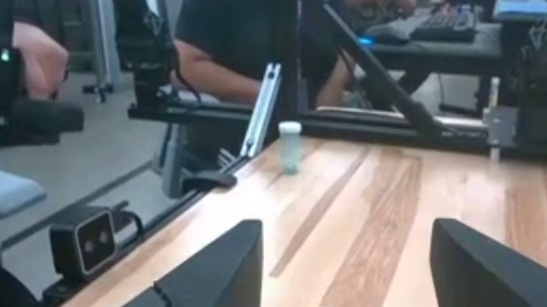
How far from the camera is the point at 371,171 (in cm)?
66.8

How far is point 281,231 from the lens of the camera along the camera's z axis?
1.711ft

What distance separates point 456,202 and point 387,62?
0.67 meters

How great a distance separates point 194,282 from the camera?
77 mm

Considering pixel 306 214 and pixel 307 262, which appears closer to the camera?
pixel 307 262

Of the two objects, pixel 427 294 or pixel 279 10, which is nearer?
pixel 427 294

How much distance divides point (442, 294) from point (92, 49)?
12.610ft

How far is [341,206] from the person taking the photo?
0.57 metres

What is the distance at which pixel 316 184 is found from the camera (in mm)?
630

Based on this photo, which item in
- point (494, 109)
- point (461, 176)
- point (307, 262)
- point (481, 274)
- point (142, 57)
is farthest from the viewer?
point (142, 57)

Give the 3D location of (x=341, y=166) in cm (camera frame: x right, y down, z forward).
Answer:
(8.6, 1.6, 68.2)

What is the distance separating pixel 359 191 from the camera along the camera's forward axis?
0.61 meters

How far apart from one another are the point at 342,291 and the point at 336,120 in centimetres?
42.8

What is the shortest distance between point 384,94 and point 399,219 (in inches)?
10.12

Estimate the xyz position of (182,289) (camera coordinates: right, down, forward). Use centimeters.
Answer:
(-1.2, 1.9, 7.5)

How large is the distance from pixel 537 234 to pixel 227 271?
50.3cm

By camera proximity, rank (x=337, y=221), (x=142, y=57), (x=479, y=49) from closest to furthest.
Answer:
1. (x=337, y=221)
2. (x=142, y=57)
3. (x=479, y=49)

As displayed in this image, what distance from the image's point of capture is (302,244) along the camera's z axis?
0.50m

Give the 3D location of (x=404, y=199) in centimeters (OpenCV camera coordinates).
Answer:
(14.3, 5.0, 58.5)

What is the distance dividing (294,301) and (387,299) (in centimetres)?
7.1

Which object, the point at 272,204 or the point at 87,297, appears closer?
the point at 87,297

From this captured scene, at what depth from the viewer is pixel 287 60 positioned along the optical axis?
30.58 inches

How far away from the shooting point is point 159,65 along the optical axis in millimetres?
856
